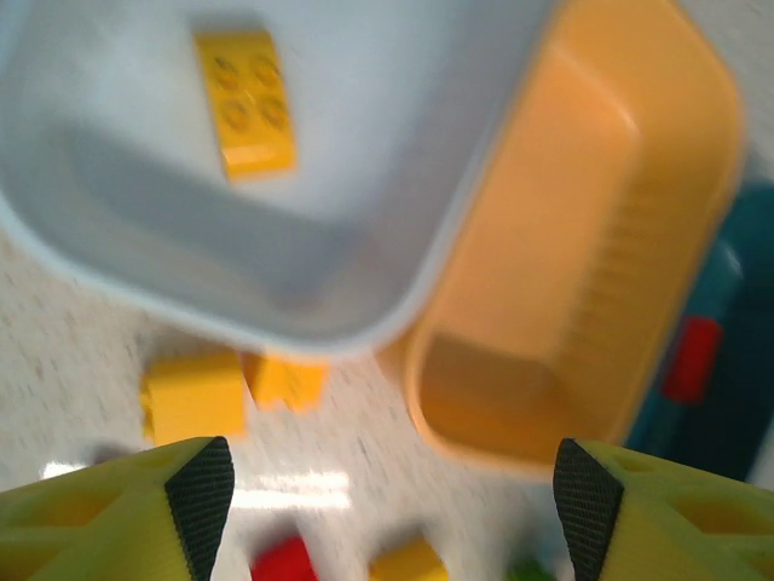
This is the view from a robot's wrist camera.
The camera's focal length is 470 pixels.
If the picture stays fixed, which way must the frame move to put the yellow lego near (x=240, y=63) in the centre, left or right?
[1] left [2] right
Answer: [1]
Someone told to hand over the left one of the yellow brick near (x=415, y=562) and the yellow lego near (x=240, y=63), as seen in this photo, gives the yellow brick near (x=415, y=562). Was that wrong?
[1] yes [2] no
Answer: [1]
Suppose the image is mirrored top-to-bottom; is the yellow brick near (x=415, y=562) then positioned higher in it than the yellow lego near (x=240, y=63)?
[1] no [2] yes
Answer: [2]
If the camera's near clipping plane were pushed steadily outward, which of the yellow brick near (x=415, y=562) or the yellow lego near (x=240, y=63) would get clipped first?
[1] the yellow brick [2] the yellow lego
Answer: [2]
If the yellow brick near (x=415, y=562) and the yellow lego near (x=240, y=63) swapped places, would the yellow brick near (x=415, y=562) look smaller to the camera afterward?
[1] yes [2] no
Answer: [2]
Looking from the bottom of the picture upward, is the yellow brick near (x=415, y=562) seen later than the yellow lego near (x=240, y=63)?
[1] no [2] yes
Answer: [1]
